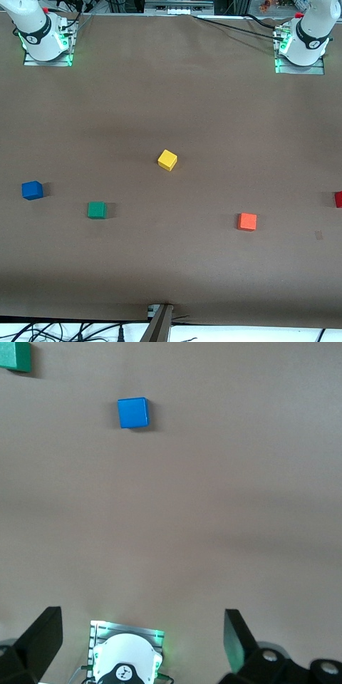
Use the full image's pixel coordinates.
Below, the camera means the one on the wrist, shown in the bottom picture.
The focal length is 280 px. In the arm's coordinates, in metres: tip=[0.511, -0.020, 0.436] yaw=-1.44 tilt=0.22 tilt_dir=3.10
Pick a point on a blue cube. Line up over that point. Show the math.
Blue cube: at (132, 413)
Going straight down, the gripper lands at: (165, 473)
Offset right in the image ~ -0.057 m
Offset up in the image ~ 0.119 m
Image right, in the arm's axes = (cos(yaw), sin(yaw)) = (cos(-1.44), sin(-1.44)) = (0.130, -0.991)
Image up, in the arm's axes = (-sin(yaw), cos(yaw)) = (0.991, 0.130)
Move = offset right * image right + offset up * image up = -0.057 * (0.130, -0.991) + 0.119 * (0.991, 0.130) = (0.111, 0.072) m
Target = tip + move = (0.511, -0.020) + (0.111, 0.072) = (0.622, 0.052) m
Distance to move = sqrt(0.111**2 + 0.072**2) = 0.132 m
Lined up to begin with (within 0.02 m)? 0.132 >= 0.02, so no
